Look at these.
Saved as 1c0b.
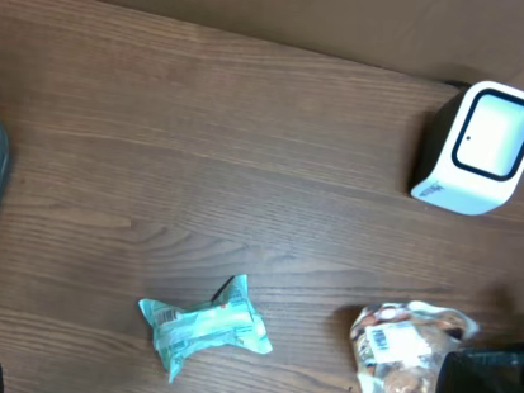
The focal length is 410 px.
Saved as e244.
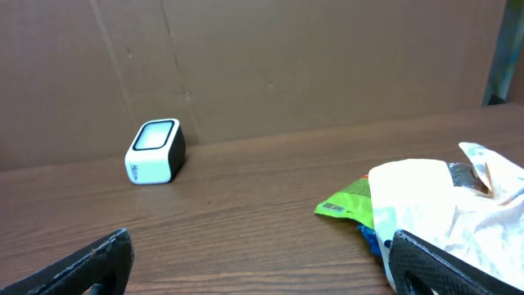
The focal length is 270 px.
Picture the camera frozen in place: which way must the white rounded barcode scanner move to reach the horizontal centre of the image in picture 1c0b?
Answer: Left
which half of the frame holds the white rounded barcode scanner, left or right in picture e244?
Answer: Left
